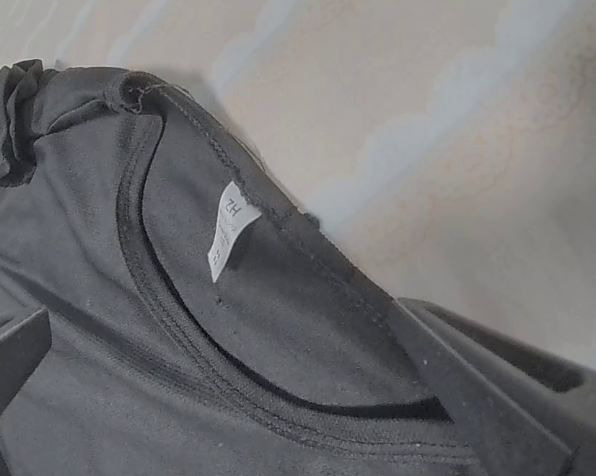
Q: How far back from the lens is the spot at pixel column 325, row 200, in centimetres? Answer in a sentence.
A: Seen from the camera, the spot at pixel column 325, row 200 lies at a depth of 12.3cm.
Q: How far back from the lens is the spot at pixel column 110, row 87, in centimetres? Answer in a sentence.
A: Seen from the camera, the spot at pixel column 110, row 87 lies at a depth of 13.7cm.
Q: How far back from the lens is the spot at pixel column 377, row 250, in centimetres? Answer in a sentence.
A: Seen from the camera, the spot at pixel column 377, row 250 lies at a depth of 11.5cm.
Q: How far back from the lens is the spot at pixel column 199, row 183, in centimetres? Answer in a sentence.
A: Seen from the camera, the spot at pixel column 199, row 183 lies at a depth of 14.6cm.
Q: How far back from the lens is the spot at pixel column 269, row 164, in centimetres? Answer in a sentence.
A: Seen from the camera, the spot at pixel column 269, row 164 lies at a depth of 13.3cm.
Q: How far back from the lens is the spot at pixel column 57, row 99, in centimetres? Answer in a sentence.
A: Seen from the camera, the spot at pixel column 57, row 99 lies at a depth of 17.3cm.
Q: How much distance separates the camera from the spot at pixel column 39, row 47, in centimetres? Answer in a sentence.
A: The picture puts the spot at pixel column 39, row 47 at a depth of 24.5cm.
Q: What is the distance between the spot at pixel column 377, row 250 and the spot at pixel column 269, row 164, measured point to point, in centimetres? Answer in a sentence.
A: The spot at pixel column 269, row 164 lies at a distance from the spot at pixel column 377, row 250 of about 4.8cm.
